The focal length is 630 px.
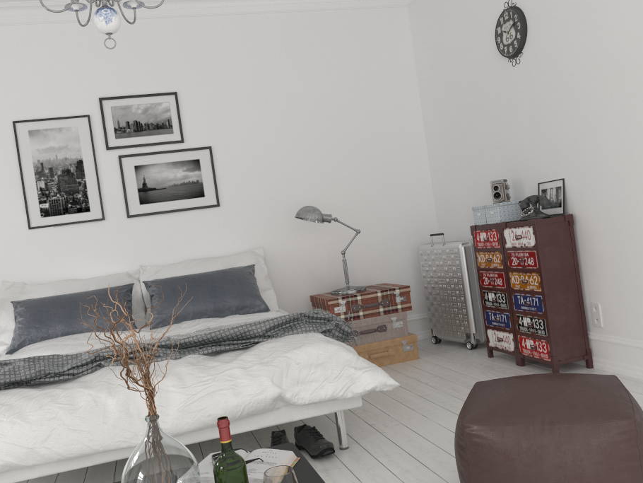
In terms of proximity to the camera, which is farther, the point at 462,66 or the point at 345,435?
the point at 462,66

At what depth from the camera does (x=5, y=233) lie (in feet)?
15.0

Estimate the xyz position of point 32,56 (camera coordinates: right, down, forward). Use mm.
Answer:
(-2171, -1389, 4667)

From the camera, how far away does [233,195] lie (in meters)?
5.05

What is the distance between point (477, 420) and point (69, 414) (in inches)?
63.6

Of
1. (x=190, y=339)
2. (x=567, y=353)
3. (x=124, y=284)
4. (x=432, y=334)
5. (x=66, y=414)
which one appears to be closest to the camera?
(x=66, y=414)

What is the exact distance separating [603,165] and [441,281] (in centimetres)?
173

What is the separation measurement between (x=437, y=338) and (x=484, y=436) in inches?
126

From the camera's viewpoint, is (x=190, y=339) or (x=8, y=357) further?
(x=8, y=357)

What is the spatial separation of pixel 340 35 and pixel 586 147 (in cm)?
250

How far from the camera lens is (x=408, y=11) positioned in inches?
217

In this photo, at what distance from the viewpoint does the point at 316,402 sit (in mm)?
2730

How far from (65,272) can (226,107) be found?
70.8 inches

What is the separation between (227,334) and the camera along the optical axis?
10.3 feet

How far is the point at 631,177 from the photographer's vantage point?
10.9 ft

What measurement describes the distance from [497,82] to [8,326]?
3.74m

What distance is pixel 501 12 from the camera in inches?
166

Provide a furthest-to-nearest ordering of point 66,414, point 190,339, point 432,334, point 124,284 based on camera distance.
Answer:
point 432,334 > point 124,284 > point 190,339 > point 66,414

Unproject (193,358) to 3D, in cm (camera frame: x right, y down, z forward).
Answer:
(-61, 56, 295)

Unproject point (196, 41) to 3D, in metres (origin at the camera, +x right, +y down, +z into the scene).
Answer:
(-1.00, -1.60, 5.01)

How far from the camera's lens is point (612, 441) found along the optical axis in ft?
6.06

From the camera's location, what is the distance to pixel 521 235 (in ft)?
12.7

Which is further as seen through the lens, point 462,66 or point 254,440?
point 462,66
